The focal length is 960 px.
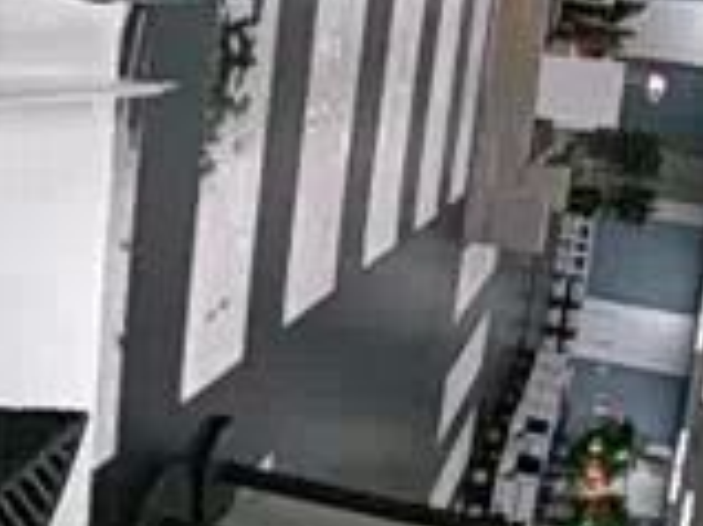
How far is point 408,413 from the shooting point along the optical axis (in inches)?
230.59

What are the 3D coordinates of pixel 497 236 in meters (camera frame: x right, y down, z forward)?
(1.044, -0.196, 6.771)

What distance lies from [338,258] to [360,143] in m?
0.465

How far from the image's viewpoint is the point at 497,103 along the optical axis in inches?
269.86

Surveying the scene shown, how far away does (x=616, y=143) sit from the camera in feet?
45.379

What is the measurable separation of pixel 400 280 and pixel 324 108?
1.817 m

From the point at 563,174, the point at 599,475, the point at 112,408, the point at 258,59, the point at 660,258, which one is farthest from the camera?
the point at 660,258

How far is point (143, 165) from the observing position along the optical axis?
2.198m

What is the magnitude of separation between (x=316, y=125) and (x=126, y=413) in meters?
1.292

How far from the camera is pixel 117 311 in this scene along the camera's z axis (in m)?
2.219

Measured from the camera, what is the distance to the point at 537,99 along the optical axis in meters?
7.690

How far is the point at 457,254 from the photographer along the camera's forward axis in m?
6.640

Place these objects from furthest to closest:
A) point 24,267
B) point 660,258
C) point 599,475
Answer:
1. point 660,258
2. point 599,475
3. point 24,267

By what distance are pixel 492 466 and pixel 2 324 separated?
367.78 inches

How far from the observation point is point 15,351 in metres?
0.542

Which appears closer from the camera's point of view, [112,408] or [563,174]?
[112,408]

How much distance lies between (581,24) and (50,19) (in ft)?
32.192

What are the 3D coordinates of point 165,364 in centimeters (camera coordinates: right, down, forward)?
(-46.2, 25.0, 250.7)

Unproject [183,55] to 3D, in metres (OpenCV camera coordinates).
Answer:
(-0.390, -0.491, 2.251)

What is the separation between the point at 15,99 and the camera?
17.80 inches

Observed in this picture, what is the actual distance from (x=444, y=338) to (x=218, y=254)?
4.181m

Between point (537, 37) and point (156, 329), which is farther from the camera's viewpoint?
point (537, 37)

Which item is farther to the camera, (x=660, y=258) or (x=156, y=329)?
(x=660, y=258)
